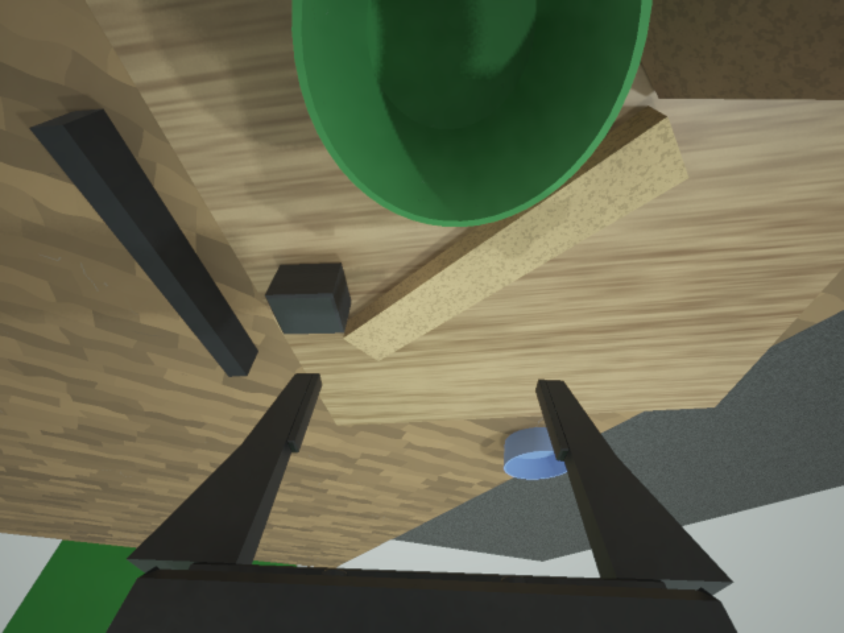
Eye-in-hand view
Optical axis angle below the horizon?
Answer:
45 degrees
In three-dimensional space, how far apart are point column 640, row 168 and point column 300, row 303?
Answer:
0.16 m
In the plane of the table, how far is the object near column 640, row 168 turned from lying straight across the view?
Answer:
42 degrees
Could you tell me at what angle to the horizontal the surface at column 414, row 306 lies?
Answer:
0 degrees
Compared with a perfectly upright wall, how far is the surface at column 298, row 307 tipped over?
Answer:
90 degrees
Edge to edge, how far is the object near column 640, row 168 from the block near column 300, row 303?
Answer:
0.01 m
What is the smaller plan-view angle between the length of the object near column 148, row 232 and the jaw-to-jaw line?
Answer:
86 degrees
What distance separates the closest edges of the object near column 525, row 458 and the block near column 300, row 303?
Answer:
0.21 m
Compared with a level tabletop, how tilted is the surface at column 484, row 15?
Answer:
0 degrees
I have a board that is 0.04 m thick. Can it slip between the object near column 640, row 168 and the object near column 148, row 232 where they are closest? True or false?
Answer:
true
